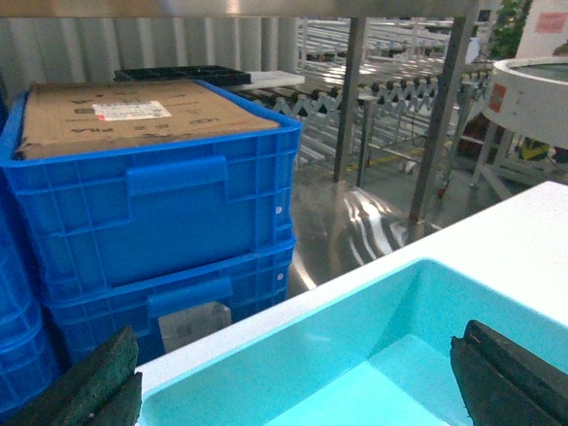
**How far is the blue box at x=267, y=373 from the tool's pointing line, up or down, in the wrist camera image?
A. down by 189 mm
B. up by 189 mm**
A. down by 189 mm

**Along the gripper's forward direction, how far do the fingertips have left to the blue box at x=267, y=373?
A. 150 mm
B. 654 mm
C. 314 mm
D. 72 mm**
A. 150 mm

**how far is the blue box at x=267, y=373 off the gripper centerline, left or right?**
Left by 6 mm.

